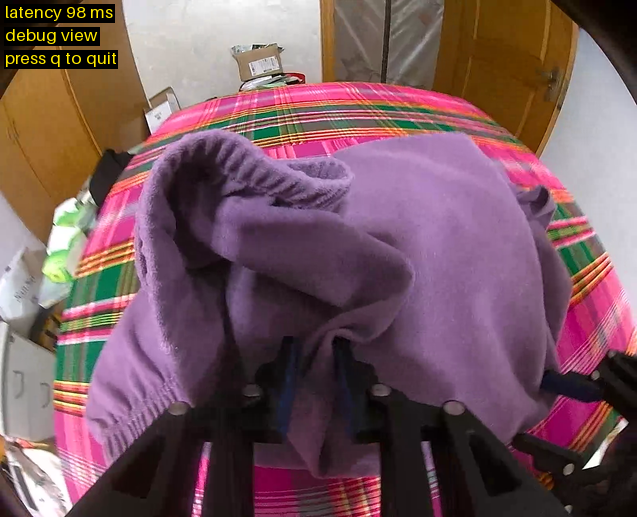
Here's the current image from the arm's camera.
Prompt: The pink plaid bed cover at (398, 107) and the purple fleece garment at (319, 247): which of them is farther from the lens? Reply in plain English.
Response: Of the pink plaid bed cover at (398, 107) and the purple fleece garment at (319, 247), the camera is farther from the pink plaid bed cover.

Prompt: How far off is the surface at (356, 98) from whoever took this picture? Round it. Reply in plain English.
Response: The photo places the surface at (356, 98) at a depth of 14 inches.

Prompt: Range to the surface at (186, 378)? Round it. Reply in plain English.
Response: Seen from the camera, the surface at (186, 378) lies at a depth of 3 inches.

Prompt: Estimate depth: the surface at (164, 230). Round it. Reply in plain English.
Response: The surface at (164, 230) lies at roughly 3 inches from the camera.

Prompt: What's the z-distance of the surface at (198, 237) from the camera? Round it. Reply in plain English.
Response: The surface at (198, 237) has a depth from the camera of 4 inches.

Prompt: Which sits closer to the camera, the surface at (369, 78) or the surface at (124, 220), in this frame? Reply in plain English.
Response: In this photo, of the surface at (369, 78) and the surface at (124, 220), the one closer to the camera is the surface at (124, 220).

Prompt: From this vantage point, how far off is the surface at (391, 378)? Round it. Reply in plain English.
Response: The camera is separated from the surface at (391, 378) by 4 inches.

